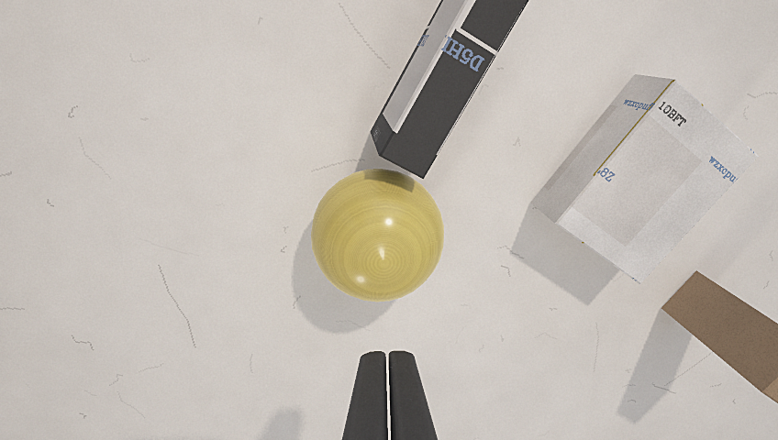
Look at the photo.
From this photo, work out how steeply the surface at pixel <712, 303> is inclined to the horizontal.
90°
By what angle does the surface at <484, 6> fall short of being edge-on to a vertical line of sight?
90°
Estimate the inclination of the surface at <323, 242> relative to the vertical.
34°
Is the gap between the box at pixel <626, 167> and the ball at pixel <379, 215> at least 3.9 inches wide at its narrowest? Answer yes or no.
no
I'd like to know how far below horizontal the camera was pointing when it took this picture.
69°
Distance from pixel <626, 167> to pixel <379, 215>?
4.3 inches
